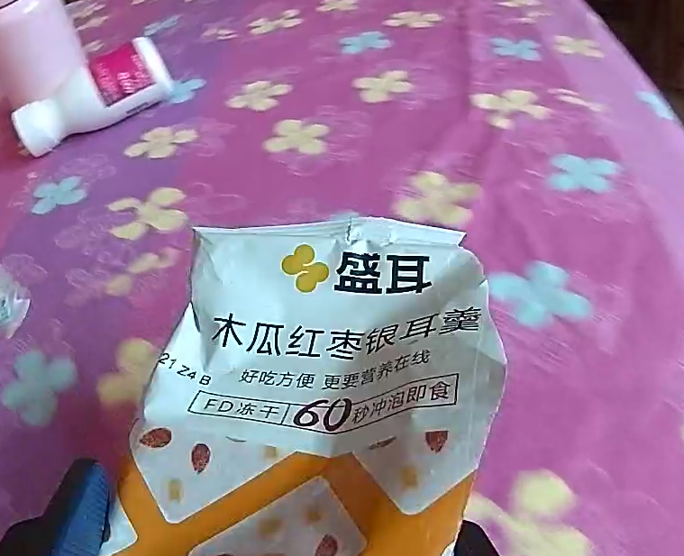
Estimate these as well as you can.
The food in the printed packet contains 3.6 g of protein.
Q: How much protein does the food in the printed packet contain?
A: The food in the packet contains 3.6 g of protein.
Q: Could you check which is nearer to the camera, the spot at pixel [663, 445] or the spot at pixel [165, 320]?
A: spot at pixel [663, 445]
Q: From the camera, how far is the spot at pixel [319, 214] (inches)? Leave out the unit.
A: 10.7
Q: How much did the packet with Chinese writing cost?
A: The photo doesn't show what the packet cost, so I can't tell.
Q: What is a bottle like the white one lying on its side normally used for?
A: Holding liquid
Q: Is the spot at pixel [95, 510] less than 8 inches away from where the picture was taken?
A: yep
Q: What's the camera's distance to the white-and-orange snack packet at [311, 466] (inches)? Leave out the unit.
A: 4.0
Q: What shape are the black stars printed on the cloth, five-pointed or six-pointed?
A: They're yellow and blue flowers, not black stars.
